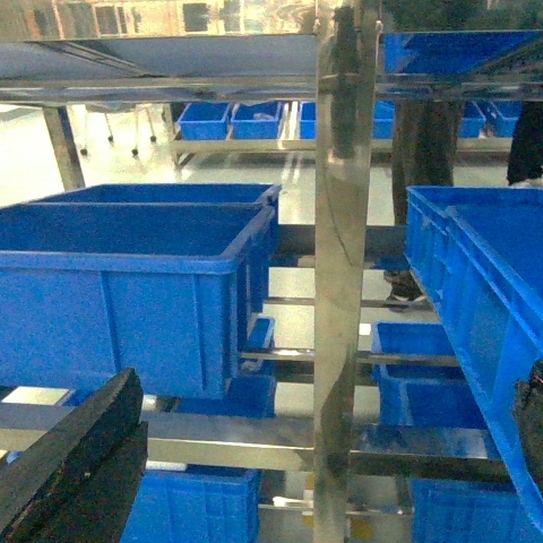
In gripper terms, how much left/right and up/down until the tool tip points at the rack at x=43, y=53, in cm? A rough figure will do.
Answer:
Aiming the tool tip at the rack at x=43, y=53 without moving forward requires 22 cm to the left and 4 cm up.
How far must the jaws travel forward to reach the level of the rack at x=43, y=53, in cm? A rough figure will do.
Answer:
Depth-wise, along the approach, the rack at x=43, y=53 lies in front of the fingers by 36 cm.
